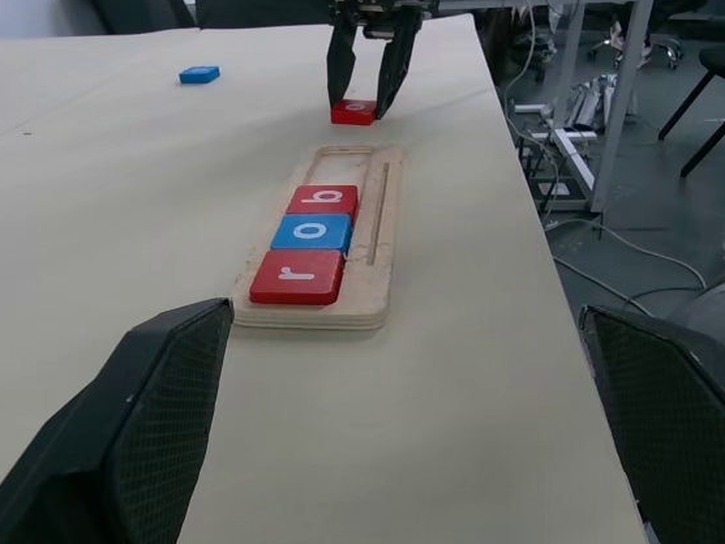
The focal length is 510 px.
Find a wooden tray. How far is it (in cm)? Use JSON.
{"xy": [368, 167], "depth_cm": 27.8}
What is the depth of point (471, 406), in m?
0.147
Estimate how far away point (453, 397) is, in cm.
15.1
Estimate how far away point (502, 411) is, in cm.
14.5
